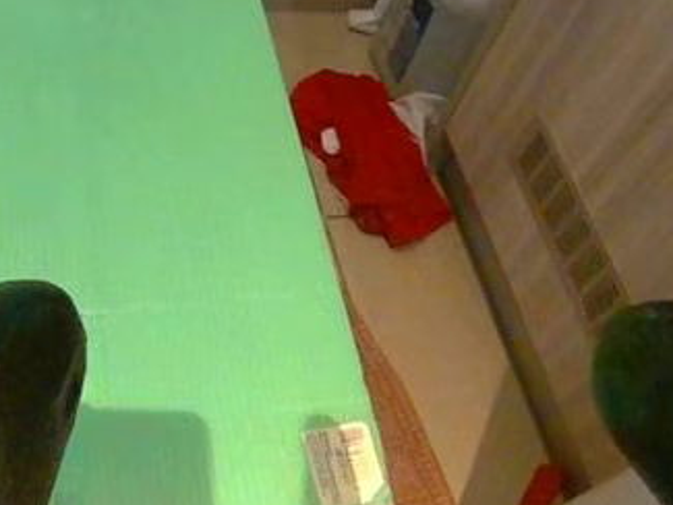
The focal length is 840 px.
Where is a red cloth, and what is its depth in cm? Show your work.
Location: (375, 168)
Edge pixels: (317, 73), (419, 239)
Size in the image = √((419 − 317)² + (239 − 73)²) = 195 px
Real size ≈ 24.3 cm
Depth = focal length × real size ÷ size in the image = 840 × 24.3 ÷ 195 = 104.7 cm
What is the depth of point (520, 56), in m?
0.845
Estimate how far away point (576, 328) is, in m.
0.807
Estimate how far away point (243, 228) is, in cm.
30.8
